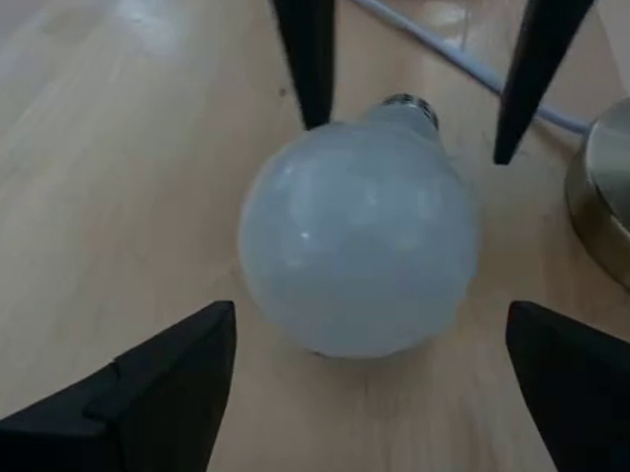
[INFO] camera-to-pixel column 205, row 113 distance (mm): 207
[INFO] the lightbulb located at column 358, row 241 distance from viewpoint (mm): 99
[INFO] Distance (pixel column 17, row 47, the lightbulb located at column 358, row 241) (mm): 241
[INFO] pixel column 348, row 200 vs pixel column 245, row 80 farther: pixel column 245, row 80
